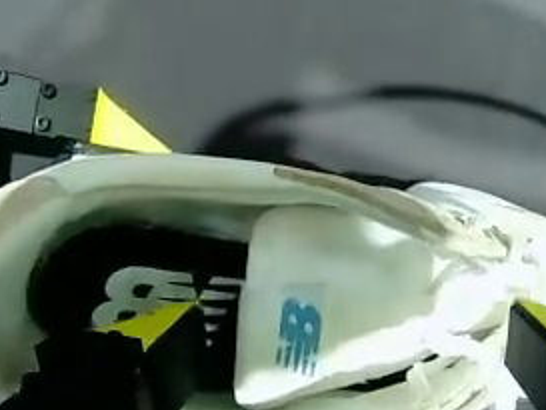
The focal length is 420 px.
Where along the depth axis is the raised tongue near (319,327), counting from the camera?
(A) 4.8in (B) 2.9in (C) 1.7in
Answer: (A) 4.8in
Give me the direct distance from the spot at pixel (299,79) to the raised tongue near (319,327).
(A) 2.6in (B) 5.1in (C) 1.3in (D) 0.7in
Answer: (B) 5.1in
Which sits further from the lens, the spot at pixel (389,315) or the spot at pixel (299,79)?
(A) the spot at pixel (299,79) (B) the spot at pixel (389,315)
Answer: (A) the spot at pixel (299,79)
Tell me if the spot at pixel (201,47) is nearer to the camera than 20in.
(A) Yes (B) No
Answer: (A) Yes
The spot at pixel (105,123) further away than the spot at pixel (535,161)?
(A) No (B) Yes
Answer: (A) No
